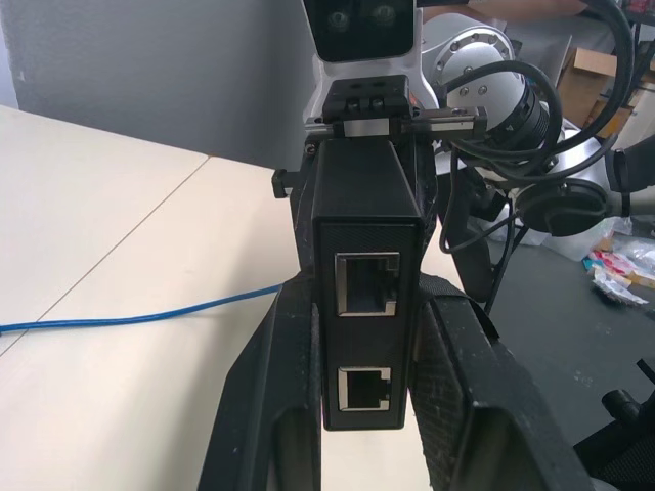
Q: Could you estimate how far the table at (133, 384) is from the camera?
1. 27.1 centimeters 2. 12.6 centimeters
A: 1
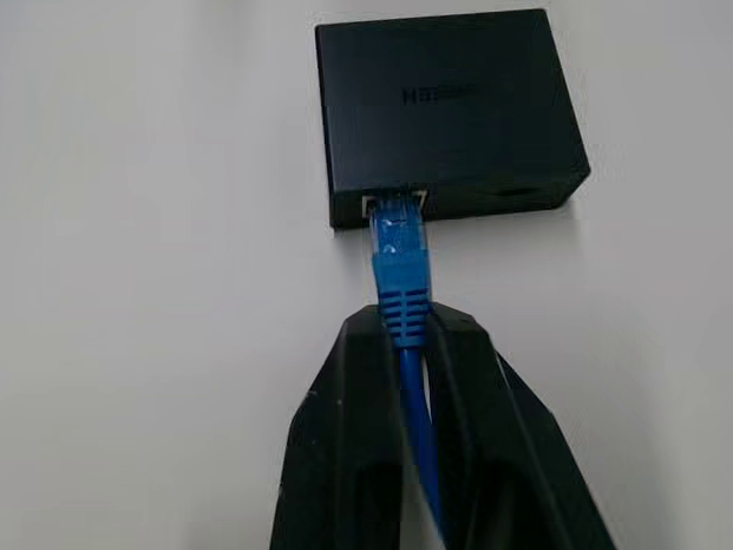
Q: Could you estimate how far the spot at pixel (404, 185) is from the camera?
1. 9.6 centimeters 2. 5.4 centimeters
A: 1
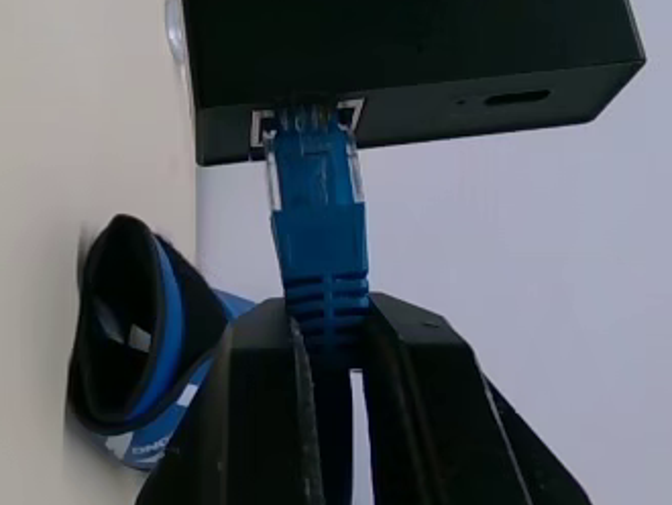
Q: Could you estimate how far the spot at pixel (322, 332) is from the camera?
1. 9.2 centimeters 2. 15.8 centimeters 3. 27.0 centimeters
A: 1
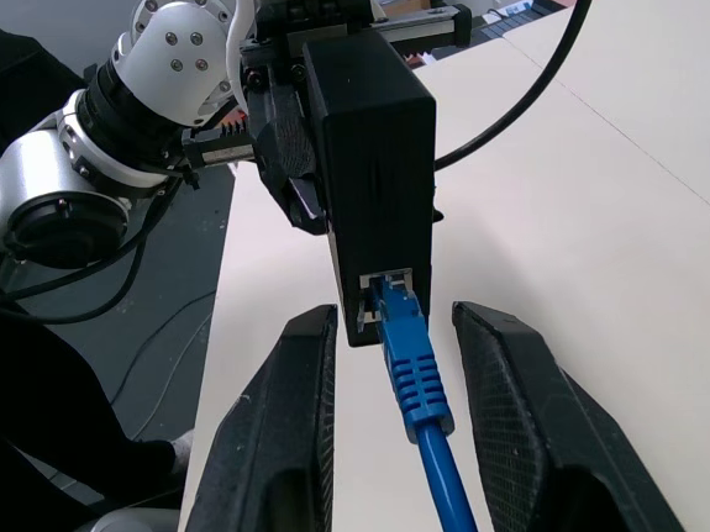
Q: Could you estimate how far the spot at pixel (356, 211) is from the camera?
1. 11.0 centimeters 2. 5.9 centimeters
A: 1
